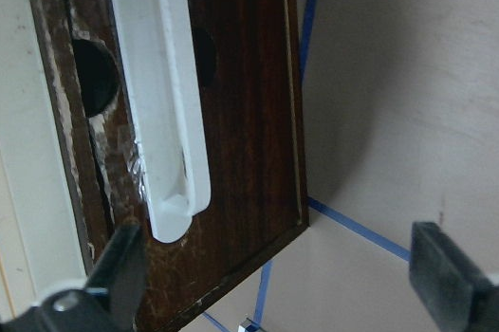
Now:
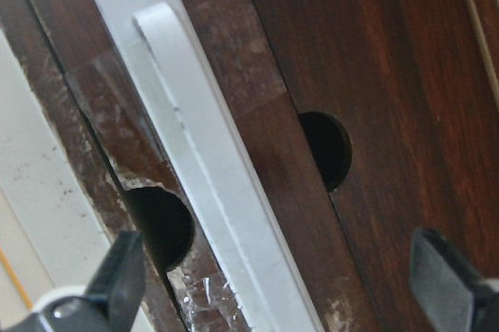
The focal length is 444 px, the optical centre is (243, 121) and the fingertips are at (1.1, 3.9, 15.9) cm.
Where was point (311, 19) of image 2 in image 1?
out of view
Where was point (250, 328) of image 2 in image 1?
[143, 173]
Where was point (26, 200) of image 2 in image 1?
out of view
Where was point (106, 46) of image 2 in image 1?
out of view
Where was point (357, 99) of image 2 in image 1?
[224, 30]
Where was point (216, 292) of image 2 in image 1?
[125, 140]
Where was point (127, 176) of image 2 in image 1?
[81, 27]
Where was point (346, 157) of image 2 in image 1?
[214, 68]
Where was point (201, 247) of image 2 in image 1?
[121, 101]
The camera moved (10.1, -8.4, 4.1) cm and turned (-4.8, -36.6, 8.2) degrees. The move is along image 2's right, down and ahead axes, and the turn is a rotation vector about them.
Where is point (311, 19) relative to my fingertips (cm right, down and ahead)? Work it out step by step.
In image 1: out of view, so can't triangulate
Estimated depth: about 18.8 cm
Right of the camera = (x - centre x) * depth / focal length = (311 - 243) * 18.8 / 444 = 2.9 cm
Down from the camera = (y - centre y) * depth / focal length = (19 - 121) * 18.8 / 444 = -4.3 cm
Offset = (right, down, depth) - fingertips = (2.9, -4.3, 18.8) - (1.1, 3.9, 15.9) = (1.8, -8.2, 2.9) cm
Between the fingers? no
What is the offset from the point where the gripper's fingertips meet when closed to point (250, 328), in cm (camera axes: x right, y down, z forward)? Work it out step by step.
In image 1: (143, 173)
Lens distortion: small
With the camera's turn undone = (143, 173) rotated by (4.8, 36.6, -8.2) degrees = (445, 129)
Disparity in y = 129 - 328 = -199 px
Pixels from centre = 129 - 121 = 8 px
Depth = (focal length * move down - pixels from centre * move ahead) / disparity = (444 * (-8.4) - 8 * 4.1) / (-199) = (-3729.6 - 32.8) / (-199) = -3762.4 / (-199) = 18.9 cm
Right of the camera = (x - centre x) * depth / focal length = (250 - 243) * 18.9 / 444 = 0.3 cm
Down from the camera = (y - centre y) * depth / focal length = (328 - 121) * 18.9 / 444 = 8.8 cm
Offset = (right, down, depth) - fingertips = (0.3, 8.8, 18.9) - (1.1, 3.9, 15.9) = (-0.8, 4.9, 3.0) cm
Between the fingers? no
